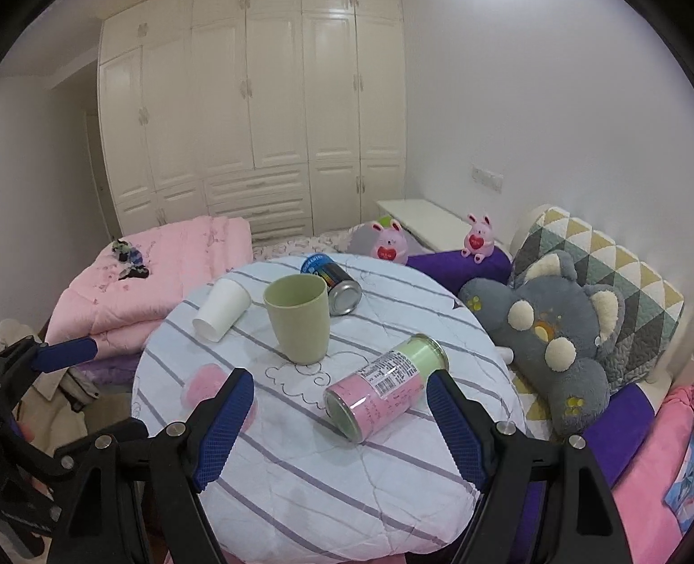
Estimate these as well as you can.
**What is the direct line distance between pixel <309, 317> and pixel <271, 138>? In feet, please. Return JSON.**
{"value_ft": 6.1}

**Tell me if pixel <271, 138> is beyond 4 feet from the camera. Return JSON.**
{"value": true}

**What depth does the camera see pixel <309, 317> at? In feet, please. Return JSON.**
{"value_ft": 1.0}

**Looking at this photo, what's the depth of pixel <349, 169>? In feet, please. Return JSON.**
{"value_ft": 6.7}

